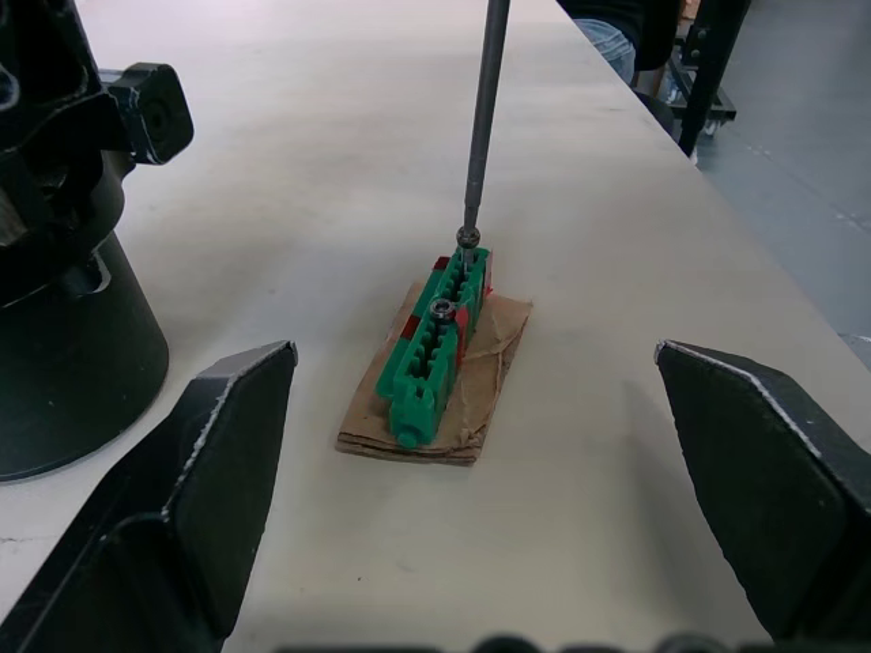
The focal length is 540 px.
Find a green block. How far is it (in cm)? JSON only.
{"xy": [418, 374], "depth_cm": 10.1}
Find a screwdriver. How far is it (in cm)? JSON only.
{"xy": [491, 74], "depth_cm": 9.0}
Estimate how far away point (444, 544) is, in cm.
9.0
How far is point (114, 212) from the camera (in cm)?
8.8
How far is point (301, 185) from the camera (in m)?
0.18
